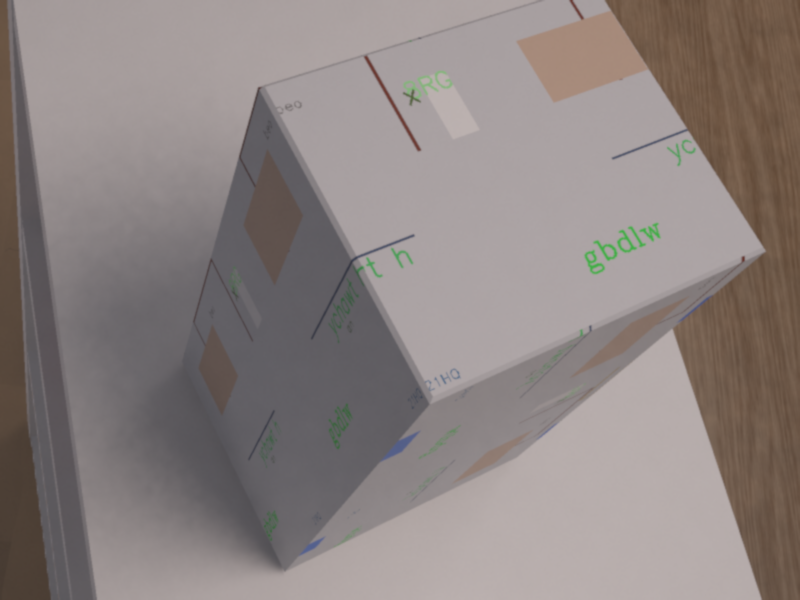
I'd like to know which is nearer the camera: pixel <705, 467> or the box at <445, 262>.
the box at <445, 262>

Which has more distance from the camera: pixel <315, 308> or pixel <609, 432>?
pixel <609, 432>

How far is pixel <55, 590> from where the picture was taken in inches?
28.5 inches

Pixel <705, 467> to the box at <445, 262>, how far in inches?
7.3 inches

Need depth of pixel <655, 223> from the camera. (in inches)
8.7 inches

